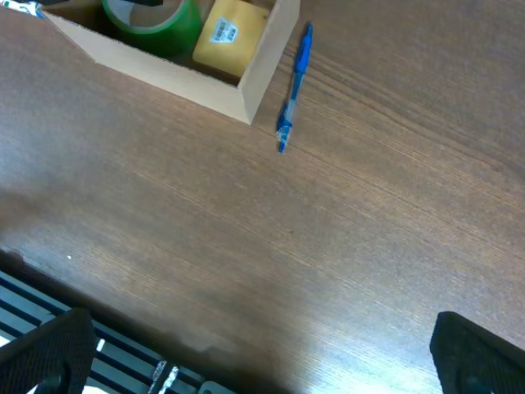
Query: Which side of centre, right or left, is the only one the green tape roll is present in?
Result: left
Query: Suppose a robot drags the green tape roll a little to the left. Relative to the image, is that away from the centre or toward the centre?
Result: away from the centre
